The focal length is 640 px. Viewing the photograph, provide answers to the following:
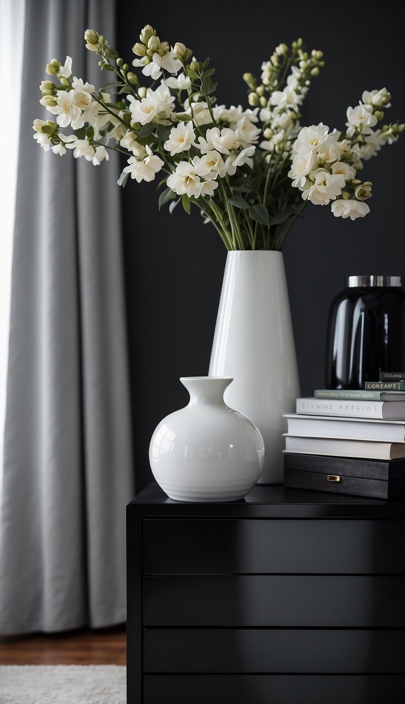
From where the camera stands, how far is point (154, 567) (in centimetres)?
119

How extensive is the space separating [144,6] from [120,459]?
1.50m

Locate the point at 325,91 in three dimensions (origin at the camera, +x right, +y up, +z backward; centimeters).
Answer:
(41, 86, -213)

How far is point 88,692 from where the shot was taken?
169 centimetres

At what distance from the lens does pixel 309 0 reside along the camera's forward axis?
6.98 ft

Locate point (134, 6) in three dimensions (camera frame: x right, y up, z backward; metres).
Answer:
(-0.23, 1.16, -2.16)

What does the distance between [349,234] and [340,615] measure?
132 cm

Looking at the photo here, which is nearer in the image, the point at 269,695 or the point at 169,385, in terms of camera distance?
the point at 269,695

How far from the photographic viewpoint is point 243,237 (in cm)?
143

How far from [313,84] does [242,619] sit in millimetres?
1693

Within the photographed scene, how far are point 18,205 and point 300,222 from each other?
3.02 ft

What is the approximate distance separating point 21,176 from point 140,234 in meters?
0.42

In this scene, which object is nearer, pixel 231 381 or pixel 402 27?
pixel 231 381

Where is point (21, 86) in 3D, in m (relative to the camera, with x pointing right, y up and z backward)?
(-0.57, 0.83, -2.03)

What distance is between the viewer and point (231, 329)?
1406mm

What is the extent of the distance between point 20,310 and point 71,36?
884 millimetres

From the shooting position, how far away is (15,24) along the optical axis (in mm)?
2111

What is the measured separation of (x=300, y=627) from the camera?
46.3 inches

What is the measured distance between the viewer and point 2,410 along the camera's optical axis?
83.4 inches

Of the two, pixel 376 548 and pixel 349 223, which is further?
pixel 349 223

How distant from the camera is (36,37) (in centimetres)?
206
